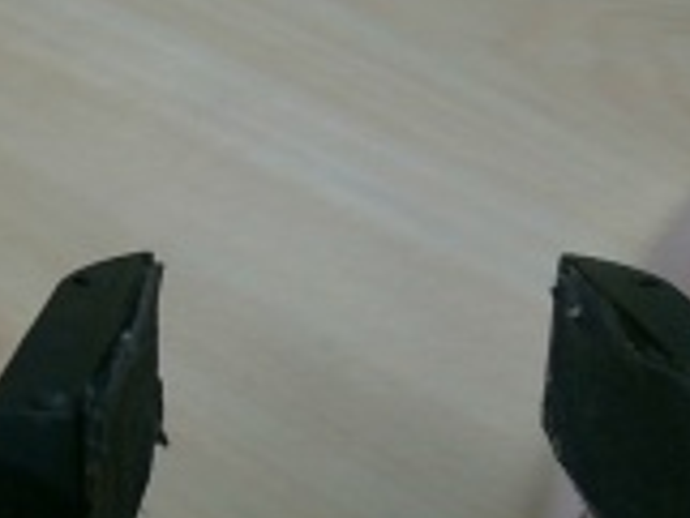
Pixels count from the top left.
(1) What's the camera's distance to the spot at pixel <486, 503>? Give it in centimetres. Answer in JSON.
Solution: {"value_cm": 16.3}
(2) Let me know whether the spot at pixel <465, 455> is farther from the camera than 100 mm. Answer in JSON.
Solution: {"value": true}
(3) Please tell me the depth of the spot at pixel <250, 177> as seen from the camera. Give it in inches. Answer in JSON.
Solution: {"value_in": 7.8}
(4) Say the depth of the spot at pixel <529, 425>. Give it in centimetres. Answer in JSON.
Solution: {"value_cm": 16.9}
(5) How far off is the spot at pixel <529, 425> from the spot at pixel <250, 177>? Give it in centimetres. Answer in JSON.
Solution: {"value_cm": 7.7}
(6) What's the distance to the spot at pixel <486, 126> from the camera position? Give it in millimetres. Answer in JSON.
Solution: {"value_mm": 201}
